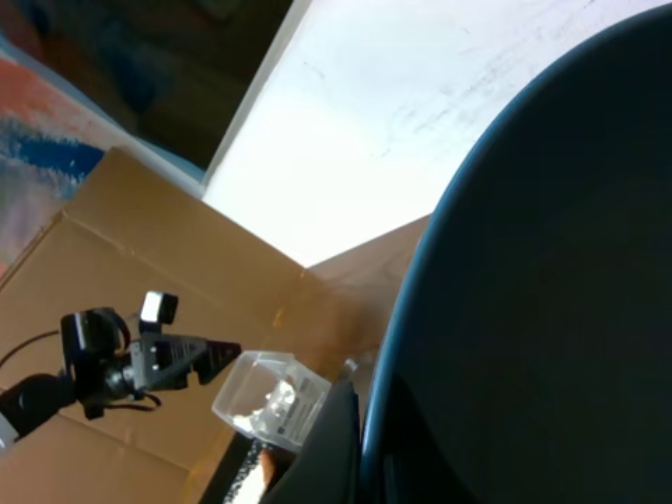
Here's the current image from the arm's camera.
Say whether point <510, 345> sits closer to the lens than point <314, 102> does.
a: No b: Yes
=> b
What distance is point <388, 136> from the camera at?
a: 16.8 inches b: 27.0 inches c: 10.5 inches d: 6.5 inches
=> b
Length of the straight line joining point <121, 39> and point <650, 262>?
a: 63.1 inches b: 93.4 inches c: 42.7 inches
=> c
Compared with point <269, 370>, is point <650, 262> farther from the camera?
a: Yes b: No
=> b
